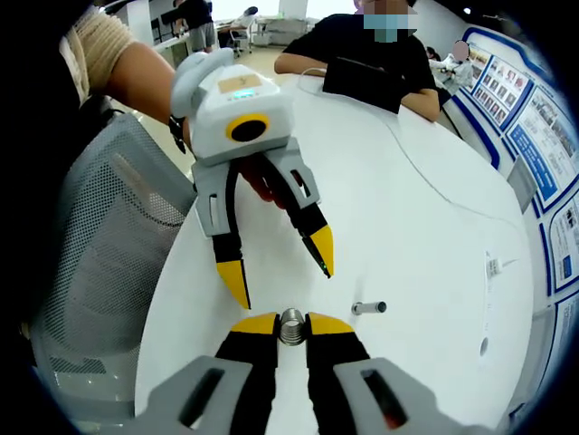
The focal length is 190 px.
Question: please estimate depth for the surface at column 156, row 154
No need to be exact.
Answer: In camera coordinates, the surface at column 156, row 154 has a depth of 18 centimetres.

Question: Which is closest to the camera between the surface at column 316, row 258 and the surface at column 441, row 148?
Answer: Looking at the surface at column 316, row 258 and the surface at column 441, row 148, what sits nearer the lens is the surface at column 316, row 258.

Question: Which is at a greater distance from the camera, the surface at column 400, row 196 or the surface at column 353, row 246?
Answer: Between the surface at column 400, row 196 and the surface at column 353, row 246, the object deeper in the scene is the surface at column 400, row 196.

Question: Checking: how far is the surface at column 316, row 258 from the surface at column 200, row 295? No need to be exact.
Answer: As the crow flies, the surface at column 316, row 258 to the surface at column 200, row 295 is 14 centimetres.

Question: How far does the camera sit from the surface at column 147, row 278? No need to be exact.
Answer: The estimated depth of the surface at column 147, row 278 from the camera is 21 centimetres.

Question: Based on this photo, what's the distance between the surface at column 400, row 196 and the surface at column 147, row 278? No need to be exact.
Answer: The distance of the surface at column 400, row 196 from the surface at column 147, row 278 is about 42 centimetres.

Question: the depth at the surface at column 200, row 295? No need to be exact.
Answer: The camera depth at the surface at column 200, row 295 is 19 centimetres.

